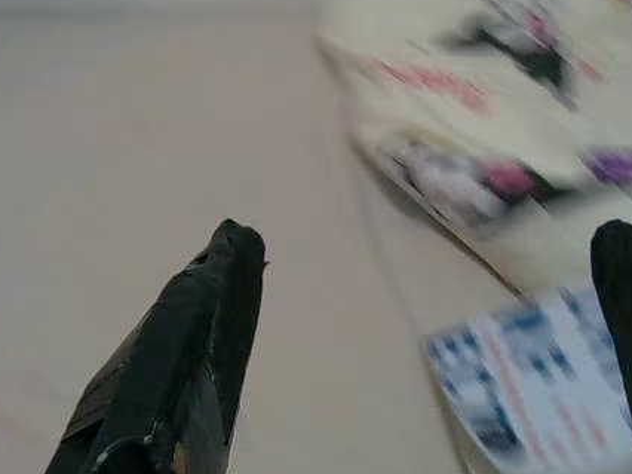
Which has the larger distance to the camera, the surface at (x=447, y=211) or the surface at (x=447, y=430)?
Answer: the surface at (x=447, y=211)
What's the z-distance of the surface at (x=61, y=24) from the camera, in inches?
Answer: approx. 34.1in
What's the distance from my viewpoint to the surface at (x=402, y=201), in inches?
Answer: approx. 24.2in
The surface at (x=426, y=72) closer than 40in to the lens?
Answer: yes
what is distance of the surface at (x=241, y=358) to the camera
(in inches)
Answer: approx. 3.7in
